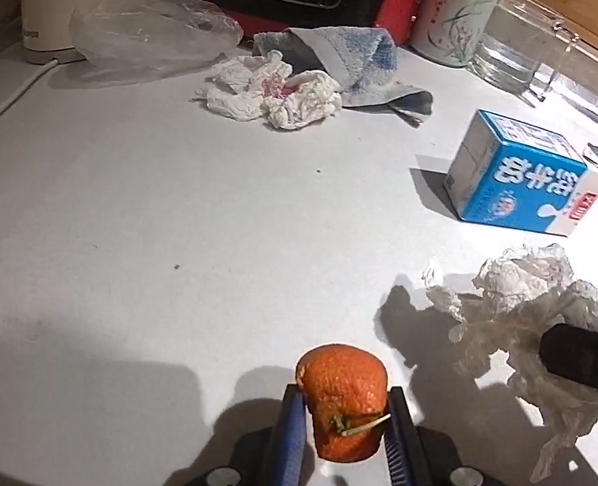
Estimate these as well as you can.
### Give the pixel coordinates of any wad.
(512, 295)

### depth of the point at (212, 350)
6.9in

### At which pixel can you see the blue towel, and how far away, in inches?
(349, 59), 12.7in

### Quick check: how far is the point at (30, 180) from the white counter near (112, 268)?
4.2in

